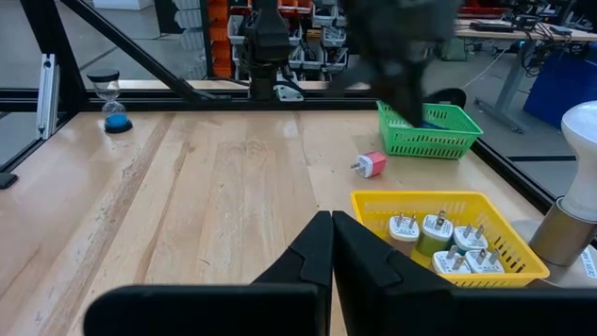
(1) Identify the one closer to the camera: point (325, 39) or point (168, 146).
Solution: point (168, 146)
(2) Which is closer: point (408, 134), point (416, 53)?
Solution: point (416, 53)
(3) Estimate how far from the lens point (541, 113) is. Roughly is fine. Spell it out.
Solution: two hundred eighty-one centimetres
(4) Estimate depth: point (421, 240). Roughly is fine. Spell it out.
Solution: thirty-two centimetres
(5) Could you estimate how far point (229, 25) is from the camera? Roughly is fine. Spell it out.
Solution: two hundred twenty-three centimetres
(6) Measure how far point (408, 134) and point (421, 240) are from each other. Roughly is fine. Spell it out.
Solution: twenty-one centimetres
